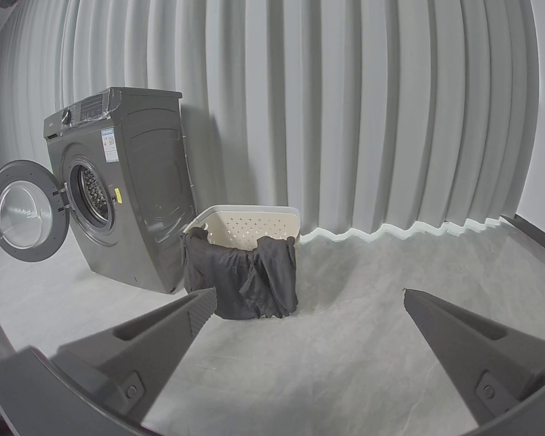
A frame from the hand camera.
I want to know how far the surface at (410, 346) is from the camera.
Answer: About 54.5 cm from the camera.
I want the one farther from the camera, the surface at (373, 74) or the surface at (193, 93).
Answer: The surface at (193, 93) is the more distant one.
Can you estimate how far the surface at (334, 254) is from the surface at (373, 74)?
Answer: 96.0 cm
Can you measure the surface at (165, 222) to the surface at (410, 346)?
Answer: 105.5 cm or so.
What's the straight distance from the surface at (345, 280) over to the surface at (193, 93)?
Answer: The distance is about 121.4 cm.
